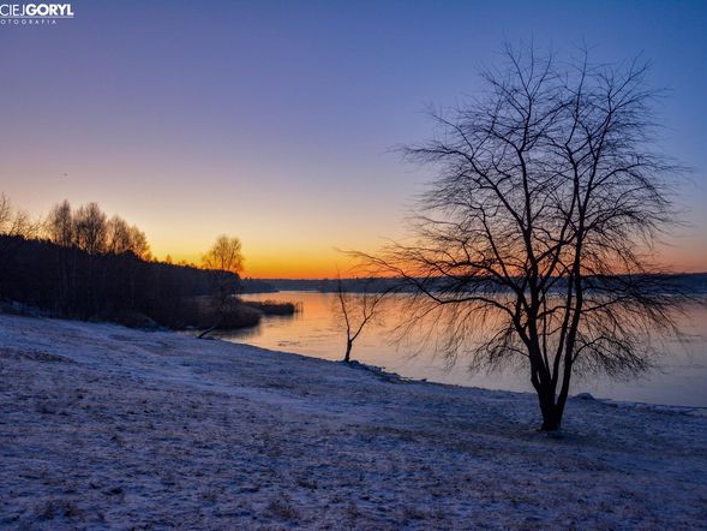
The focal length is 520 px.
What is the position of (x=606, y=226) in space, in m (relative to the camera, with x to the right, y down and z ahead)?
(6.18, -0.95, 12.39)

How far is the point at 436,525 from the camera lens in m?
6.07

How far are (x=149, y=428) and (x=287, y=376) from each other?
12269mm

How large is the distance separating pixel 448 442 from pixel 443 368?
19.7 meters

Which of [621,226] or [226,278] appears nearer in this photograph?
[621,226]

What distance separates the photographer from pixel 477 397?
64.2 feet

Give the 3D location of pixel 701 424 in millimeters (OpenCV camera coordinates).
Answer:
(11065, 5057, 16035)

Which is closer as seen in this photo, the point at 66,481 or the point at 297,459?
the point at 66,481

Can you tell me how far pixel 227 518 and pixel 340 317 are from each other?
5860 centimetres

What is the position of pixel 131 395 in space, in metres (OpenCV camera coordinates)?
(-4.98, 2.93, 11.77)

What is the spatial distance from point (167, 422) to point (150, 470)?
9.97 ft

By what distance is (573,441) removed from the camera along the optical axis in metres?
12.9

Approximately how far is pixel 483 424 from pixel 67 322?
103 feet

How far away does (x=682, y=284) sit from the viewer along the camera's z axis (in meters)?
11.9

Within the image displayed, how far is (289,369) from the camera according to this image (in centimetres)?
2369

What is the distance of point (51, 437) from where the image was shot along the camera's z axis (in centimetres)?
758

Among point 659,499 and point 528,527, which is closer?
point 528,527

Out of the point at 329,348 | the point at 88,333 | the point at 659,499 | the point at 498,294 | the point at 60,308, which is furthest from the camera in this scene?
the point at 60,308

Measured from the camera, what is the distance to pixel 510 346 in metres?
13.9

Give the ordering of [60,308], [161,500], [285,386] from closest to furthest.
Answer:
1. [161,500]
2. [285,386]
3. [60,308]

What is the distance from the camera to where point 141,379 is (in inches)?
594

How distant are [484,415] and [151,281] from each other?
5630cm

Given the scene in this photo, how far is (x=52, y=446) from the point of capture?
720 cm
